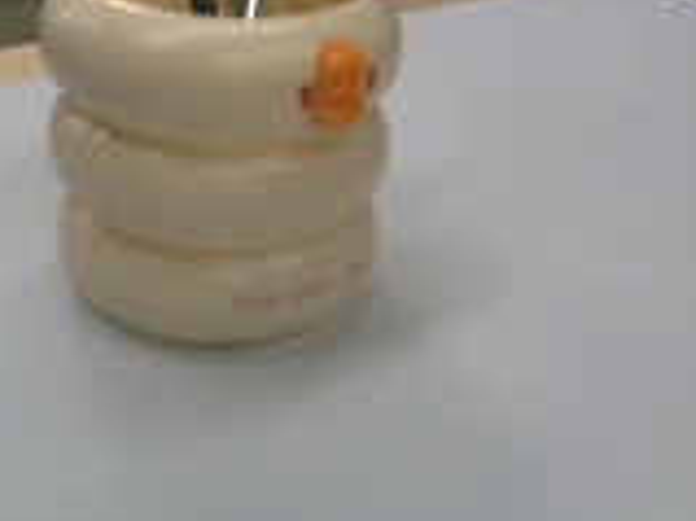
<question>What's the straight distance from the spot at x=146, y=2 over to the spot at x=129, y=369 in cm? Tell me briefly.</question>
<answer>11.5 cm</answer>
<question>Say the depth of the spot at x=129, y=369. [cm] Tell me briefly.</question>
<answer>Approximately 27.4 cm.</answer>
<question>How far from the camera would you say the spot at x=378, y=260 is in cm? Tell me briefly.</question>
<answer>Estimated at 33.7 cm.</answer>
<question>Next: the spot at x=146, y=2 or the spot at x=593, y=85, which is closer to the camera? Tell me briefly.</question>
<answer>Going with the spot at x=146, y=2.</answer>
<question>Range to the spot at x=391, y=391 in cm? Tell me briefly.</question>
<answer>Estimated at 27.6 cm.</answer>
<question>Depth estimate for the spot at x=229, y=330, please. [cm] Answer in a sentence.</question>
<answer>It's about 27.4 cm away.</answer>
